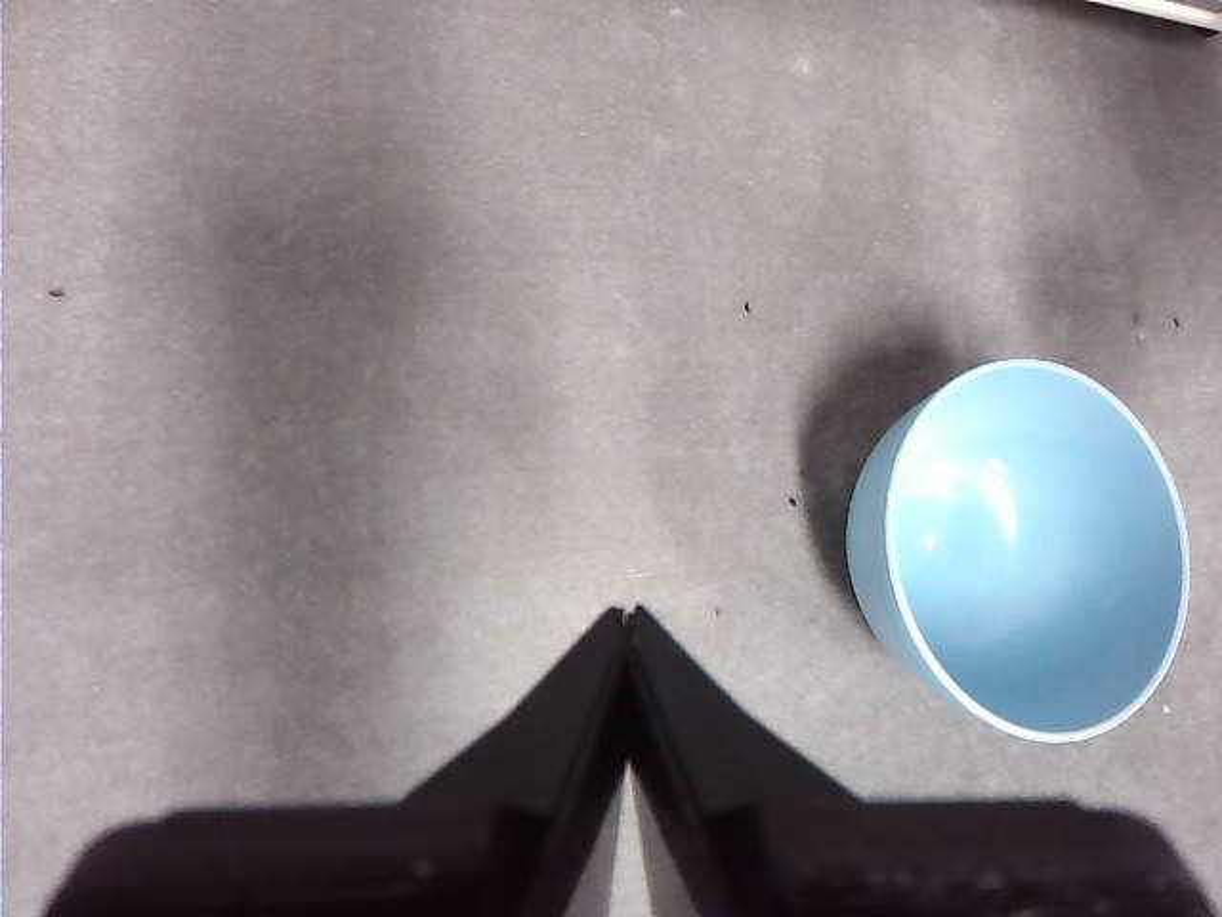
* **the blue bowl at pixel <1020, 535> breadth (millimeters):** 120
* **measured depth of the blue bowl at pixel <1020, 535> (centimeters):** 32.8
